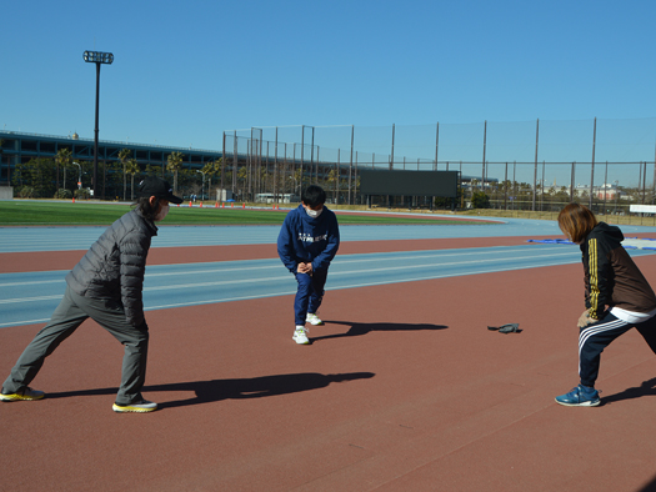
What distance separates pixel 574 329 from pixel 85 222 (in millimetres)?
24229

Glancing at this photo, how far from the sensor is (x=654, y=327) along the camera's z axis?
494cm

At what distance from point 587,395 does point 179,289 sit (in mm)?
7011

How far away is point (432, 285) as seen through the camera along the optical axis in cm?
1185

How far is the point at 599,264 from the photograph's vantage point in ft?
15.1

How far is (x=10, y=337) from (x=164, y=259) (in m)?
8.23

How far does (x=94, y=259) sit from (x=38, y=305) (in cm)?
487

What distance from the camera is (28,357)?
4.65 meters

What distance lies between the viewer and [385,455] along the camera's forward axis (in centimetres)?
396

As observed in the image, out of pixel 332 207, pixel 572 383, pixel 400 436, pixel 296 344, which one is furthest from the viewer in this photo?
pixel 332 207

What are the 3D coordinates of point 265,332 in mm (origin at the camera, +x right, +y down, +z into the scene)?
(-710, 987, 7404)

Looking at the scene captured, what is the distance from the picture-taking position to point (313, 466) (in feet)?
12.4

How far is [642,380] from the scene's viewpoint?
578 centimetres

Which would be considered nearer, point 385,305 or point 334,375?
point 334,375

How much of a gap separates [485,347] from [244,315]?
122 inches

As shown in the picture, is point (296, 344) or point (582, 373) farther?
point (296, 344)

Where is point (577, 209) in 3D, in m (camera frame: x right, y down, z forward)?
(1.85, -0.27, 4.82)

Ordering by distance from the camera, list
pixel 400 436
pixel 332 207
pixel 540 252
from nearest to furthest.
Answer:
1. pixel 400 436
2. pixel 540 252
3. pixel 332 207

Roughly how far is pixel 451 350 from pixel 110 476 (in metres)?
4.07

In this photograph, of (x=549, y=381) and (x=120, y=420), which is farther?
(x=549, y=381)

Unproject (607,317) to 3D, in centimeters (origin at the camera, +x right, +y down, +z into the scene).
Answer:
(207, 53, 483)

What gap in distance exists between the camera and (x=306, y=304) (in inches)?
278

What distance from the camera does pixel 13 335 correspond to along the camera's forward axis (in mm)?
6815
